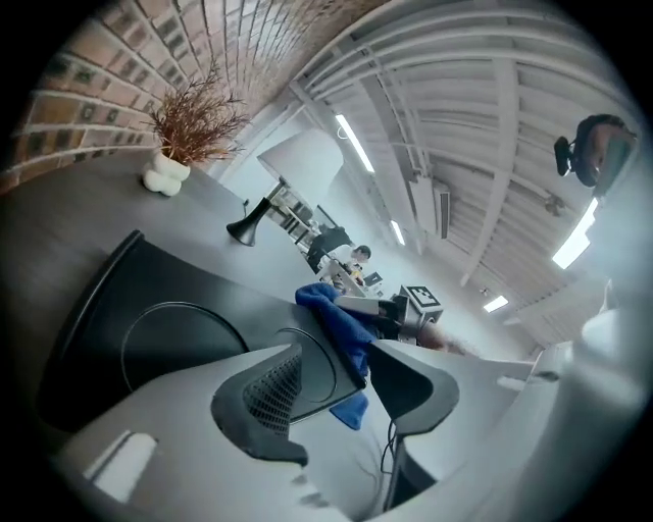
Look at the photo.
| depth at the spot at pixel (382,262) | 451 centimetres |
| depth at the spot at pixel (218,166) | 234 centimetres |
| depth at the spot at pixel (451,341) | 18 centimetres |
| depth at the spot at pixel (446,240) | 325 centimetres |
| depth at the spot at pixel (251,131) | 227 centimetres |
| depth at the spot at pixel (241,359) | 8 centimetres |
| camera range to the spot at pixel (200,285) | 11 centimetres |
